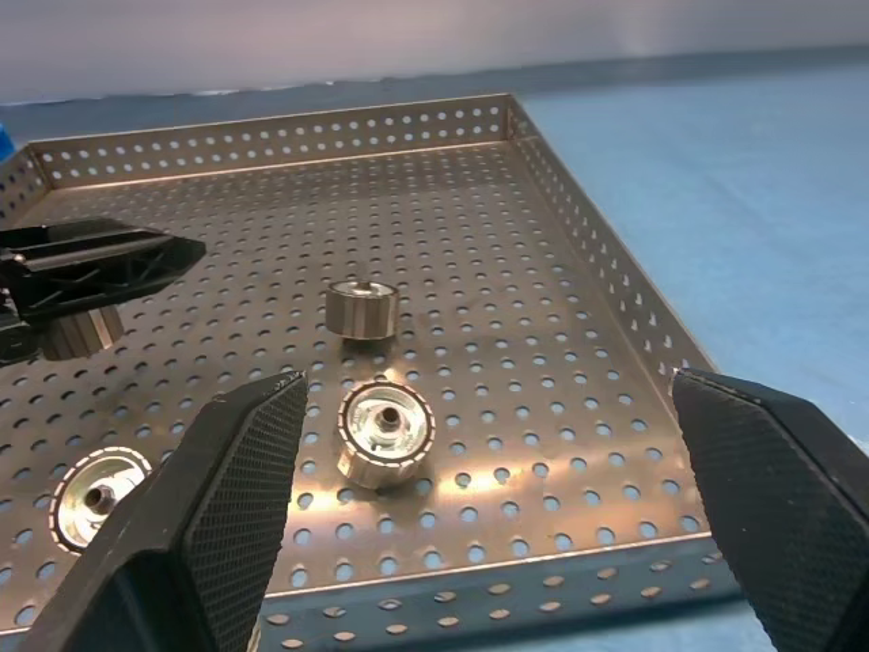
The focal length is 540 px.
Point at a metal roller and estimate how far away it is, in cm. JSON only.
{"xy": [360, 306], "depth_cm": 24.5}
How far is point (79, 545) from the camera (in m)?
0.17
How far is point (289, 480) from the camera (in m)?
0.09
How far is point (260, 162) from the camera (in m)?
0.45
